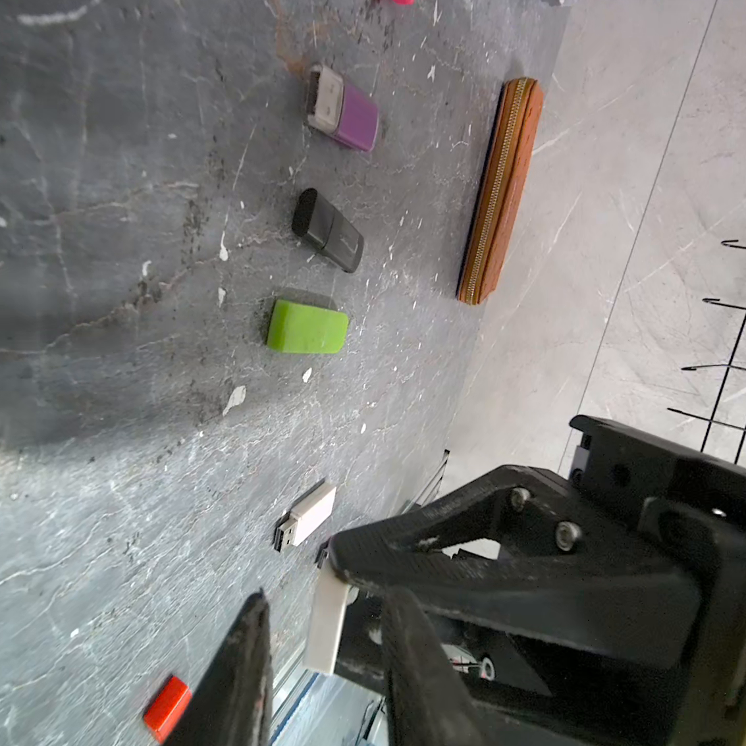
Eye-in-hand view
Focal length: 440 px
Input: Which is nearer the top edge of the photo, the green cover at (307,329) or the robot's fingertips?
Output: The green cover at (307,329).
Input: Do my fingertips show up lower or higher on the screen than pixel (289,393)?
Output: Lower.
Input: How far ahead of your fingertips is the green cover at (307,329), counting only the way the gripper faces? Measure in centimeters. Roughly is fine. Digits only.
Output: 10
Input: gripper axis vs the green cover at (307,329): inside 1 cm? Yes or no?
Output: No.
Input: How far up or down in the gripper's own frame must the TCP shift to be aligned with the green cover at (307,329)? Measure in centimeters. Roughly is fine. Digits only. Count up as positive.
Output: 2
